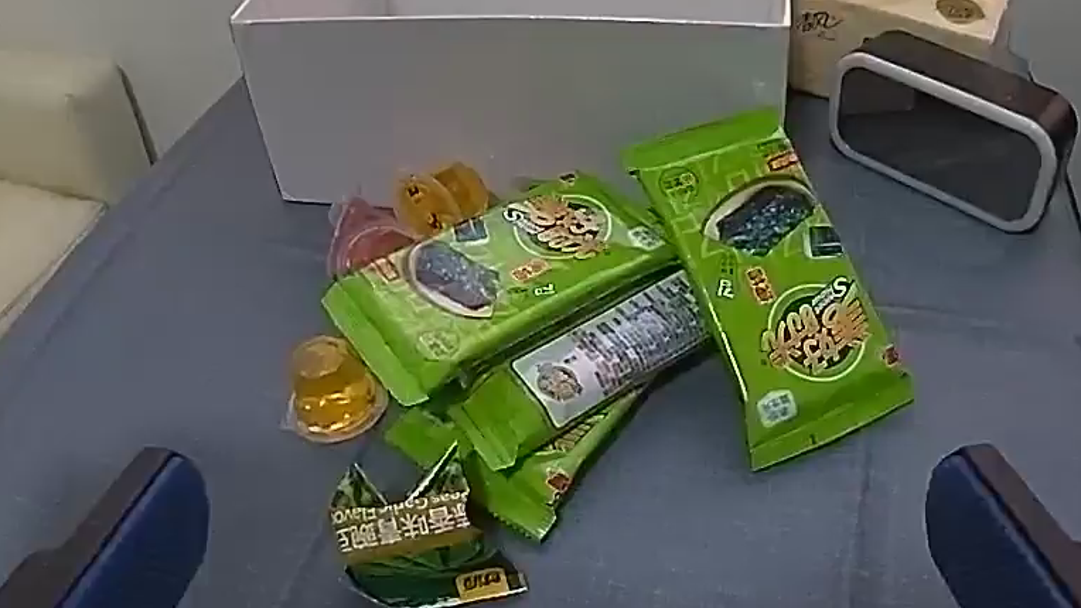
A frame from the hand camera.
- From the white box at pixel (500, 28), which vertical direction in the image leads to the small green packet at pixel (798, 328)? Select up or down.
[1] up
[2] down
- 2
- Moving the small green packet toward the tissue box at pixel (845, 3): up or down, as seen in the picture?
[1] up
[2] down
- 1
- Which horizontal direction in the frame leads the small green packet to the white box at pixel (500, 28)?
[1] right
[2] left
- 2
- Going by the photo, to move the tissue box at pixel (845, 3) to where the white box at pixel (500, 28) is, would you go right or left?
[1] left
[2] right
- 1
